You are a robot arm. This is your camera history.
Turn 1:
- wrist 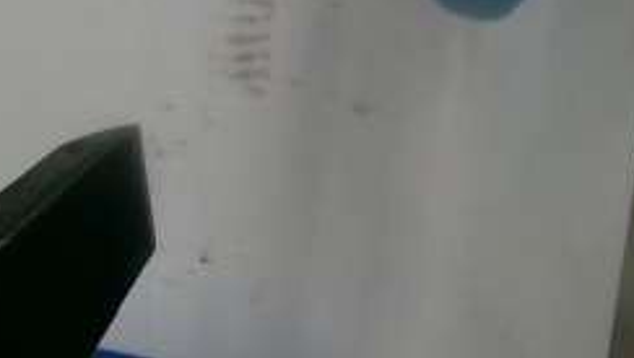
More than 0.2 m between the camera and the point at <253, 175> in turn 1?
yes
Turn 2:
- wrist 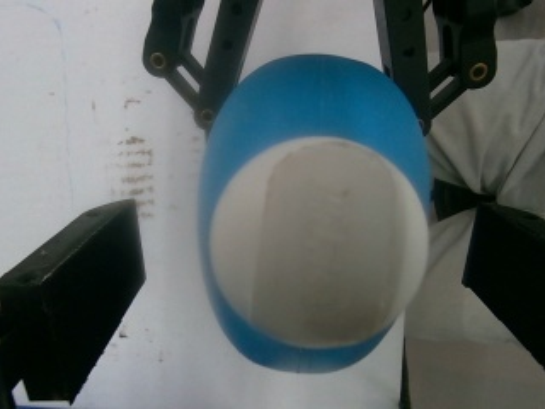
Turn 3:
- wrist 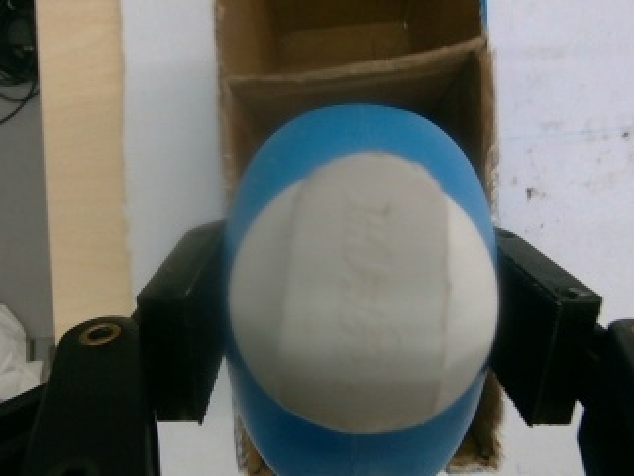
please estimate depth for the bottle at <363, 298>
Depth: 0.067 m.
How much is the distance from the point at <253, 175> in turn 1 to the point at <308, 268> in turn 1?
Around 0.069 m.
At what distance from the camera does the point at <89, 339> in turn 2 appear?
The depth is 0.090 m.
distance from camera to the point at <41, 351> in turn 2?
The point at <41, 351> in turn 2 sits about 0.078 m away.
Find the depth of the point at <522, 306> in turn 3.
Estimated at 0.085 m.
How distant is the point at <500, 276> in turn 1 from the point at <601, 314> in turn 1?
About 0.062 m.
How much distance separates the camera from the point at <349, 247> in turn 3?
Close to 0.068 m.
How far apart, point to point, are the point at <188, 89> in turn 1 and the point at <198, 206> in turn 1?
Close to 0.077 m.
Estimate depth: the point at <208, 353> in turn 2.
That's 0.335 m.
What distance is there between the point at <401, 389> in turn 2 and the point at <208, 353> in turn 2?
Approximately 0.176 m.
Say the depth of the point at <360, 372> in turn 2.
Somewhere near 0.330 m.
